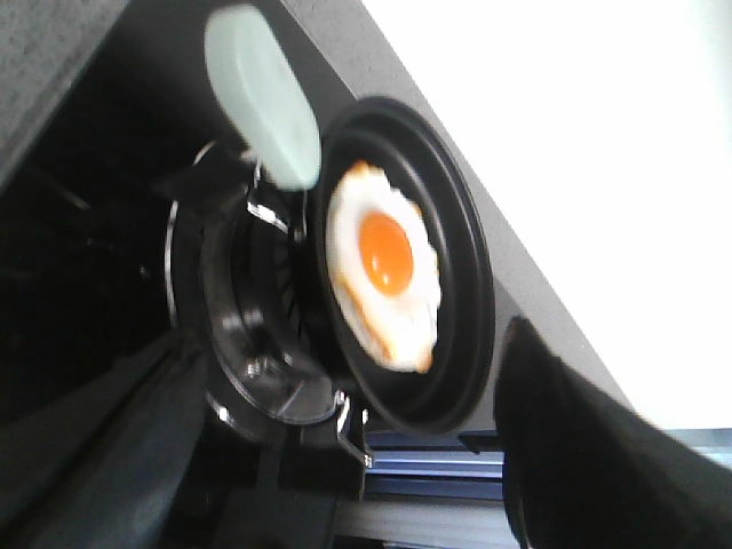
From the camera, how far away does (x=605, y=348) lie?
0.909 m

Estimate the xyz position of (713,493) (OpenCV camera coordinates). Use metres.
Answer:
(0.040, 0.029, 0.066)

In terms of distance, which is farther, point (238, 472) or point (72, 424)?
point (238, 472)

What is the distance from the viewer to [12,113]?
22.2 cm

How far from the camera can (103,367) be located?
0.228 metres

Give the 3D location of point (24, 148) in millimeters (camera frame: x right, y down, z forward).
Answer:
(-135, -40, 223)

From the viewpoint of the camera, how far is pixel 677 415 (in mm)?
1084

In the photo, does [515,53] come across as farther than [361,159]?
Yes

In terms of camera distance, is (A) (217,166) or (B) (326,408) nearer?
(A) (217,166)

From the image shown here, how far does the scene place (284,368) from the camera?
0.951 feet

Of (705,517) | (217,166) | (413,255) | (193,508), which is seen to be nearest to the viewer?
(705,517)

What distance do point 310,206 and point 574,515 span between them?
0.517ft

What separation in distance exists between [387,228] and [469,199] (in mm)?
91

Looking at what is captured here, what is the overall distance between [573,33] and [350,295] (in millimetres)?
339

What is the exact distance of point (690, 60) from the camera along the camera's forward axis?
463 mm

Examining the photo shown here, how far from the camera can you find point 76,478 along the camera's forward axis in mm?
67

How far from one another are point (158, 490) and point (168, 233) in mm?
183

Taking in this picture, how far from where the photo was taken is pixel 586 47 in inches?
18.61

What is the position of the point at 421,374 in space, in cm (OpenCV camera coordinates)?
(2.9, 6.7, 29.8)

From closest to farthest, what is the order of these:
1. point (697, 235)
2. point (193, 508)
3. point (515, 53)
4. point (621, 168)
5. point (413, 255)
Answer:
point (193, 508), point (413, 255), point (515, 53), point (621, 168), point (697, 235)

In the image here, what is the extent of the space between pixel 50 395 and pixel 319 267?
0.361ft

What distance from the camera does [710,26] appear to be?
43.6 cm

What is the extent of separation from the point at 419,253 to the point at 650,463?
24.0 cm
